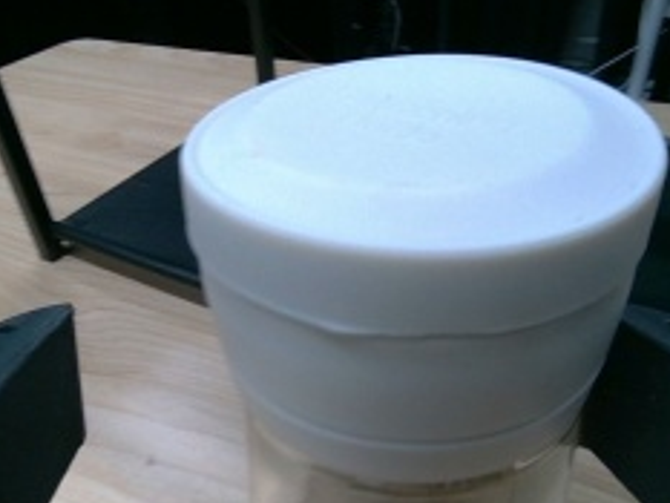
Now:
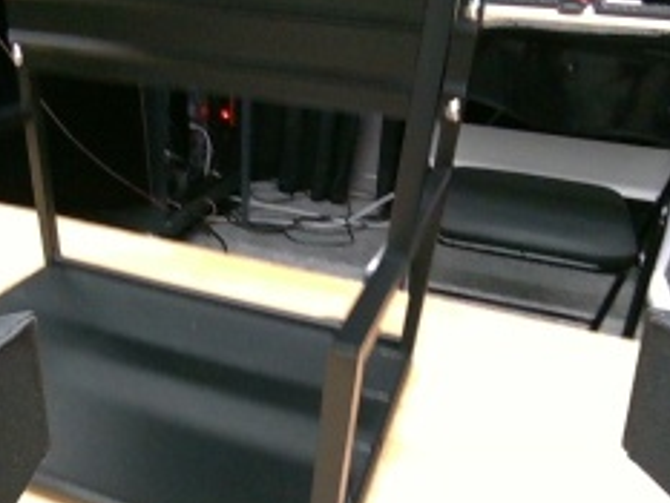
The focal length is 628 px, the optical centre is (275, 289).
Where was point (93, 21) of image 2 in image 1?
out of view
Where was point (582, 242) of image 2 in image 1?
out of view
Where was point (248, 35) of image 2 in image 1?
out of view
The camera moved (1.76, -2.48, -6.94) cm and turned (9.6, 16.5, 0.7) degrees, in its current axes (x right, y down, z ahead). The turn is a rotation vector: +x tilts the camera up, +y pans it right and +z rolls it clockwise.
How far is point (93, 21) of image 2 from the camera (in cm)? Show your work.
Same point in image 1: out of view, so can't triangulate
Depth: about 34.5 cm
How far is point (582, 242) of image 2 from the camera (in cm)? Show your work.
Same point in image 1: out of view, so can't triangulate
Depth: about 101.5 cm
